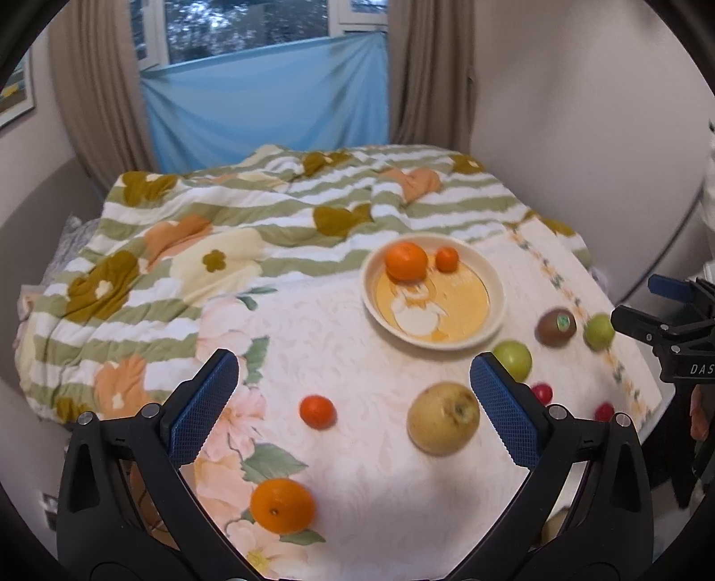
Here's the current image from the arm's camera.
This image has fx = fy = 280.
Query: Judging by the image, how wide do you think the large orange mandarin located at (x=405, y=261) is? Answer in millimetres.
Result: approximately 59 mm
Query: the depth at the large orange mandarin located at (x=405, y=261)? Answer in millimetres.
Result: approximately 362 mm
